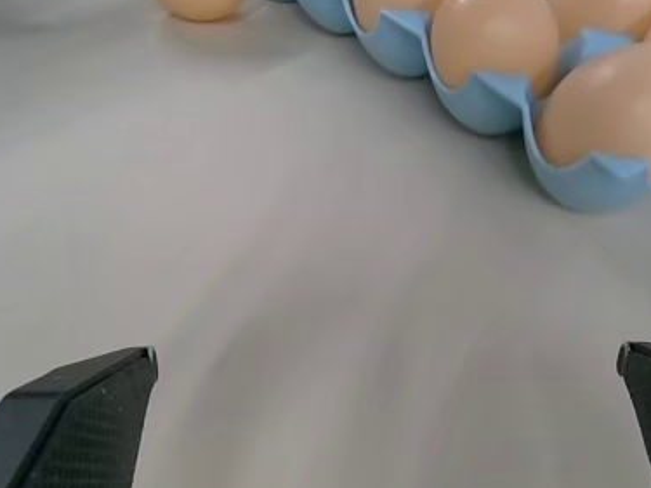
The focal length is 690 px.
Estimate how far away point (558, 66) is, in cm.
22.1
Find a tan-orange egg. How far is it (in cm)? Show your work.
Position in the image: (637, 99)
Opposite edges: (617, 154), (632, 45)
Size in the image = sqrt((632 - 617)**2 + (154 - 45)**2) = 110 px
Actual size ~ 3.0 cm
Distance from the camera = focal length * actual size / size in the image = 690 * 3.0 / 110 = 18.8 cm
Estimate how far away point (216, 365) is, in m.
0.169
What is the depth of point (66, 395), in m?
0.075
